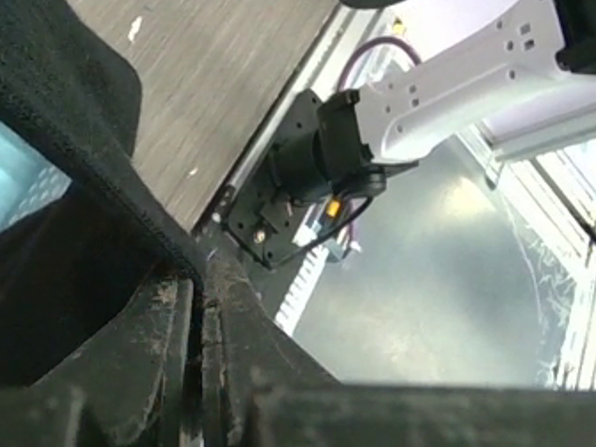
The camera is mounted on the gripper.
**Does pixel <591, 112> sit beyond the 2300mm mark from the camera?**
No

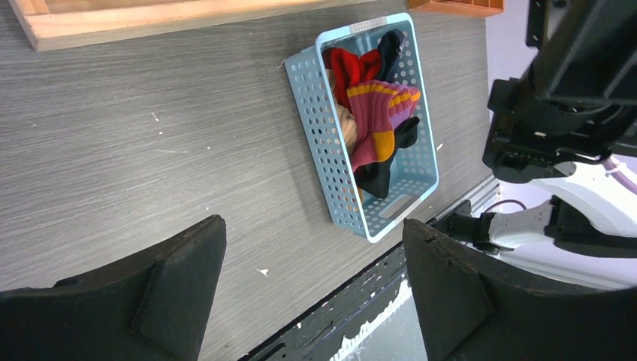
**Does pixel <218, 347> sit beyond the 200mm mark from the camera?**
Yes

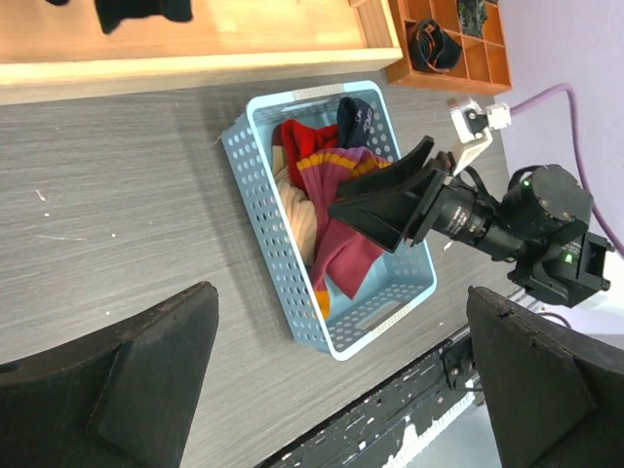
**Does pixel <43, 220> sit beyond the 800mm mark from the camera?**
No

